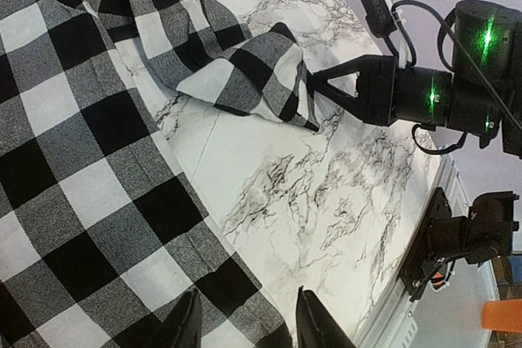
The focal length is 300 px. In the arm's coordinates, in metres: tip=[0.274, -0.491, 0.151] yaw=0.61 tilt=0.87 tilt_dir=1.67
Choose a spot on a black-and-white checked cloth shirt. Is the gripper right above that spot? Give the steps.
Black-and-white checked cloth shirt: at (87, 230)
Where the gripper would land: (163, 270)
Offset right in the picture ~ -0.055 m
Offset up in the picture ~ 0.025 m
Picture right, in the arm's axes = (cos(yaw), sin(yaw)) = (cos(0.61), sin(0.61)) = (0.820, 0.573)
Picture up, in the arm's axes = (-sin(yaw), cos(yaw)) = (-0.573, 0.820)
Move = offset right * picture right + offset up * picture up = -0.055 * (0.820, 0.573) + 0.025 * (-0.573, 0.820) = (-0.059, -0.011) m
Goal = tip + move = (0.274, -0.491) + (-0.059, -0.011) = (0.215, -0.502) m
Length of the move = sqrt((-0.059)**2 + (-0.011)**2) = 0.060 m
Lined up (within 0.02 m)? 0.060 >= 0.02, so no
